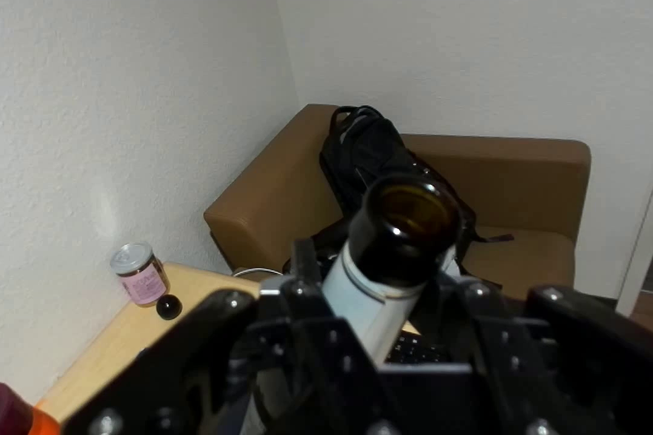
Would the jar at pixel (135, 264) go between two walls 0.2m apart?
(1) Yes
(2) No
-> (1)
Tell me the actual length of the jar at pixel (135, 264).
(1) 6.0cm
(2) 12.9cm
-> (2)
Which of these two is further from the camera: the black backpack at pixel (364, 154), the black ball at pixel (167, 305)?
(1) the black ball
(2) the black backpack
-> (2)
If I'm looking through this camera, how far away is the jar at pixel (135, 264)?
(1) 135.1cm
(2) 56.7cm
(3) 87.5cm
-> (3)
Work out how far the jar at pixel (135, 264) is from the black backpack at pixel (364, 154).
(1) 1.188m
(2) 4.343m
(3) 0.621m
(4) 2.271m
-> (3)
